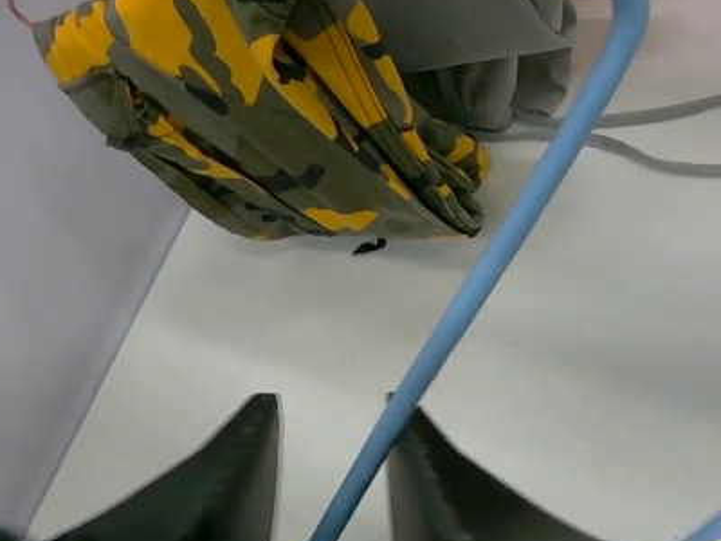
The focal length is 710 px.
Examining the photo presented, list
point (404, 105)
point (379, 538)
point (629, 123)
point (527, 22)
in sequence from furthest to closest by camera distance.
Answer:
1. point (629, 123)
2. point (379, 538)
3. point (527, 22)
4. point (404, 105)

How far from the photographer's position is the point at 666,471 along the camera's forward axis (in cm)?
39.4

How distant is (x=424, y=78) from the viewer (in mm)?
523

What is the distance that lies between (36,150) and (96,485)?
1.042 ft

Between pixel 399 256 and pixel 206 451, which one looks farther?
pixel 399 256

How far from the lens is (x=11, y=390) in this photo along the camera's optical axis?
66.0 cm

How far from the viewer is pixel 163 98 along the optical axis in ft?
1.388

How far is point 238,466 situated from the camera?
9.9cm

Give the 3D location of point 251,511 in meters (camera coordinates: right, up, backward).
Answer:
(-0.015, -0.033, -0.095)

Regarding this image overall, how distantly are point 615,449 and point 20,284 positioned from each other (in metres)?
0.537

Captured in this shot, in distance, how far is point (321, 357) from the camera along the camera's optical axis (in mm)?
562

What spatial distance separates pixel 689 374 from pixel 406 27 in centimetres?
27.5

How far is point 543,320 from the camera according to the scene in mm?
476

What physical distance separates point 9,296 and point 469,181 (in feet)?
1.473

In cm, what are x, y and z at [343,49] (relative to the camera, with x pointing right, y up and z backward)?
(-0.9, 10.6, -34.7)

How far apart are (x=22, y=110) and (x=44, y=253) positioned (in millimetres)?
132

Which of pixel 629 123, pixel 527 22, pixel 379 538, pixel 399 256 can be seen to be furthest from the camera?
pixel 399 256

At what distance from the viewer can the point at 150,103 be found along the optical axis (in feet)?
1.424

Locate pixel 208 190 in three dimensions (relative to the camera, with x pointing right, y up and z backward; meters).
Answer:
(-0.113, 0.059, -0.521)

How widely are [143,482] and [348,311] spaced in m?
0.242

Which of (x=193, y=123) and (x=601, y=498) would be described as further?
(x=193, y=123)

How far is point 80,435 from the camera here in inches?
26.77

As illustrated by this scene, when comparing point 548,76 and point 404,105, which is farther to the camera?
point 548,76
